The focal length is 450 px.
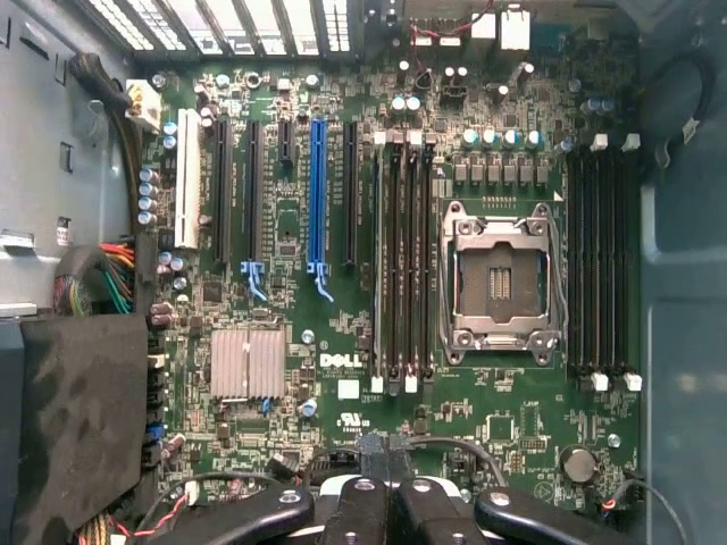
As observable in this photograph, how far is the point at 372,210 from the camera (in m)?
0.29

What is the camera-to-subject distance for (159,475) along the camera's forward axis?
0.927 ft

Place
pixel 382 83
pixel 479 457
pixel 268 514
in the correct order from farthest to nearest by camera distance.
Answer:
1. pixel 382 83
2. pixel 479 457
3. pixel 268 514

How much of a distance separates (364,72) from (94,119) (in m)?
0.16

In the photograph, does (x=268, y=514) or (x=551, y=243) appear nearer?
(x=268, y=514)

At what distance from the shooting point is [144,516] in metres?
0.27

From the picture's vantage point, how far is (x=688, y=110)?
0.812 ft

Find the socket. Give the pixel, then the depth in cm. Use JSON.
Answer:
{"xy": [502, 282], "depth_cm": 28.5}

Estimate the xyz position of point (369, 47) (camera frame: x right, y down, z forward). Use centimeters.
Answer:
(0.5, -15.1, 29.1)

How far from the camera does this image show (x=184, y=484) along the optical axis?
0.925ft

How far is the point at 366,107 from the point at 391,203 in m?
0.07

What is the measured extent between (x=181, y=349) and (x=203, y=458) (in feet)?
0.23

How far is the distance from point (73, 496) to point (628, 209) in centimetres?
34.7

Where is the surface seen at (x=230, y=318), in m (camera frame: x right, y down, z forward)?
(-0.085, 0.026, 0.287)

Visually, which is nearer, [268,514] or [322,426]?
[268,514]

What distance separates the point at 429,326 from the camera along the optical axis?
28.4 centimetres

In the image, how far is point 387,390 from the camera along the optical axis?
0.902ft

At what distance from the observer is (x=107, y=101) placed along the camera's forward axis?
238 mm
